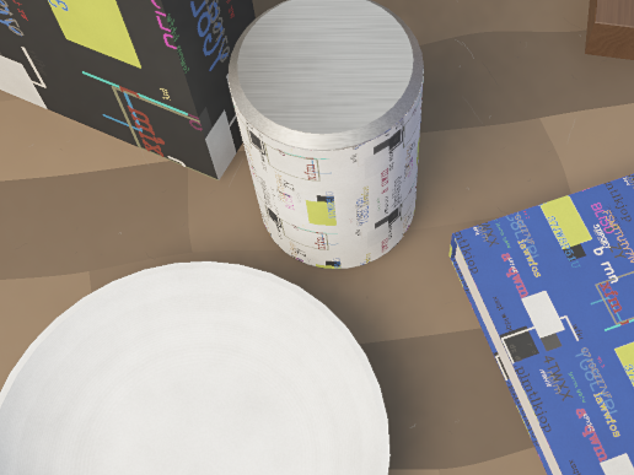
What distance separates the bowl @ (186, 440) from the can @ (331, 125)? Measure in mm. Tell me briefly.
Answer: Straight-line distance, the bowl @ (186, 440) to the can @ (331, 125): 151 mm.
Are the camera and the can @ (331, 125) separated by more than 600 mm?
Answer: no
Say the depth of the block @ (626, 3). Measure in mm. Answer in a sentence.
Answer: The distance between the lens and the block @ (626, 3) is 446 mm.
